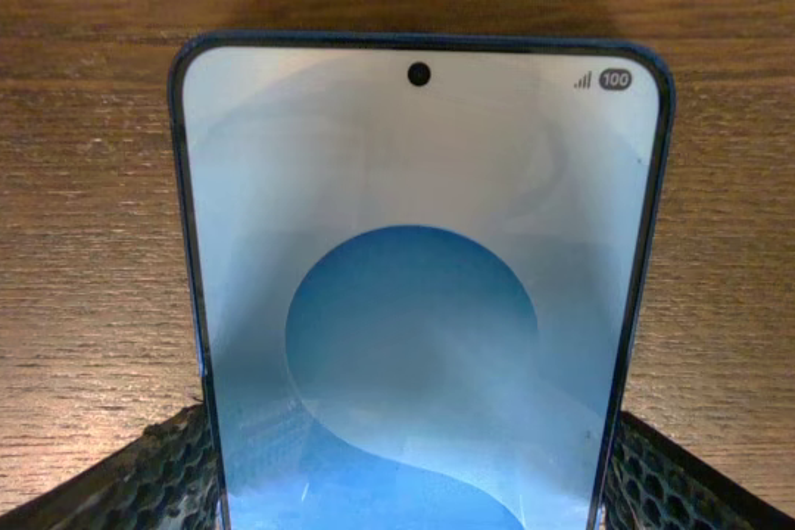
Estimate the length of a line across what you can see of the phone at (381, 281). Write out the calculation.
True size ~ 7.3 cm
Endpoints: (190, 281), (642, 281)
Size in the image = 642 - 190 = 452 px
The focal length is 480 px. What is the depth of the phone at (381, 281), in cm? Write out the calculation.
Depth = focal length * true size / size in the image = 480 * 7.3 / 452 = 7.8 cm
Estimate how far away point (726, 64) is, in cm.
7.9
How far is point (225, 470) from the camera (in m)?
0.088
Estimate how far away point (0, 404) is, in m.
0.098
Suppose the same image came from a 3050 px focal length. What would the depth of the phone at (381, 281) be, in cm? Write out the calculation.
Depth = focal length * true size / size in the image = 3050 * 7.3 / 452 = 49.3 cm
